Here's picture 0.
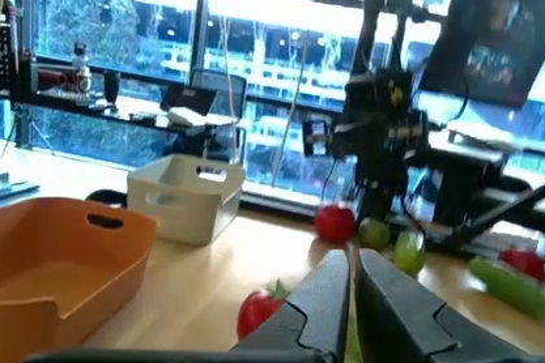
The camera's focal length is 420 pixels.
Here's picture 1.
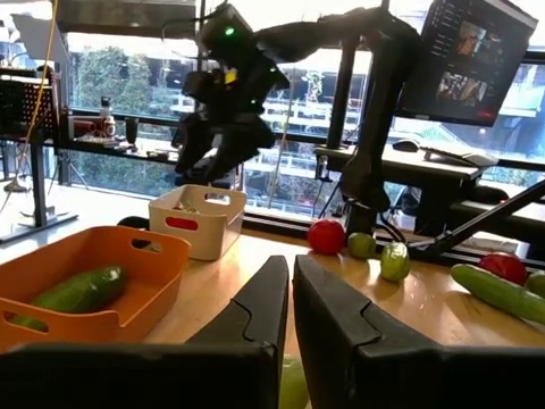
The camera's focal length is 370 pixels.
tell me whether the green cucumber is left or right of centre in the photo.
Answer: Right.
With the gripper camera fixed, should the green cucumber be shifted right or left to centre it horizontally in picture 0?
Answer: Left.
